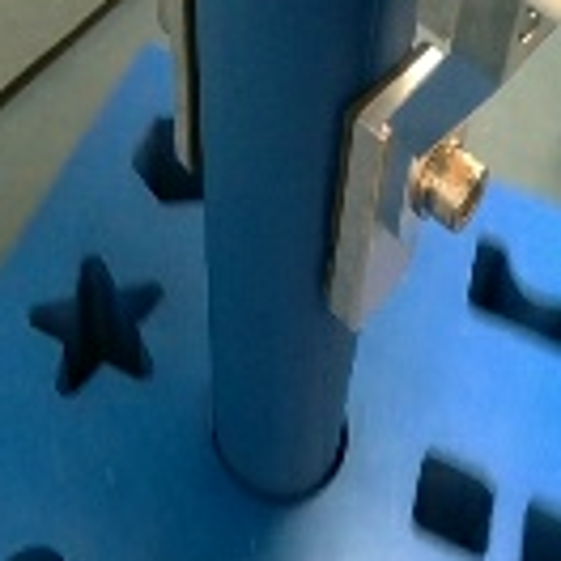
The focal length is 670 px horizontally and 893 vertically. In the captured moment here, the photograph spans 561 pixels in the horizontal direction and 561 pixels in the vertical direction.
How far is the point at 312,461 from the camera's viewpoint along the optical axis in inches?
7.18

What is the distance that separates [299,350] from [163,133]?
0.496 feet

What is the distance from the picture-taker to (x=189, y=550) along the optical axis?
0.600 ft

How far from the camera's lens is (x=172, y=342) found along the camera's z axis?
21.9 centimetres

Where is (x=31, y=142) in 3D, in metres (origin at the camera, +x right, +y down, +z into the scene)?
(-0.126, -0.052, 0.333)

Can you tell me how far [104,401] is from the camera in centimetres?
20.4

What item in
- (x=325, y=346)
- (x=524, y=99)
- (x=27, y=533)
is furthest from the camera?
(x=524, y=99)

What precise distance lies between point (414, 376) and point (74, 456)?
4.36 inches

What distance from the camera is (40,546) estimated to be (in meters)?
0.179

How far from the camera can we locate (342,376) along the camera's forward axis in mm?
164

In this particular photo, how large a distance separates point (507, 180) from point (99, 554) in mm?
264

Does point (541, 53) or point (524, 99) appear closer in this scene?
point (524, 99)

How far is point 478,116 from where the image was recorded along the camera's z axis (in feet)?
1.259

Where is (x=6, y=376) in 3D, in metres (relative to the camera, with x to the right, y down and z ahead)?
(-0.087, 0.023, 0.205)

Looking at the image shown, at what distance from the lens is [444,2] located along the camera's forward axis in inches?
4.33

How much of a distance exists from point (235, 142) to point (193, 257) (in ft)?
0.396

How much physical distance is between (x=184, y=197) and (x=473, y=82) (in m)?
0.203

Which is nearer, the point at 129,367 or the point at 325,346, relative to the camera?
the point at 325,346

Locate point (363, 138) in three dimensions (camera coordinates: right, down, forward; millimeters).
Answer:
(13, -17, 110)

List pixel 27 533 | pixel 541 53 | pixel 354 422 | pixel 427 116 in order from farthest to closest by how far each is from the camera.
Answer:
pixel 541 53 → pixel 354 422 → pixel 27 533 → pixel 427 116

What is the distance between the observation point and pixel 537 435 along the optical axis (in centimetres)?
21.7

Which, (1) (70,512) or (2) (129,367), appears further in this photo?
(2) (129,367)

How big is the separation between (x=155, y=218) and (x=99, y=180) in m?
0.026
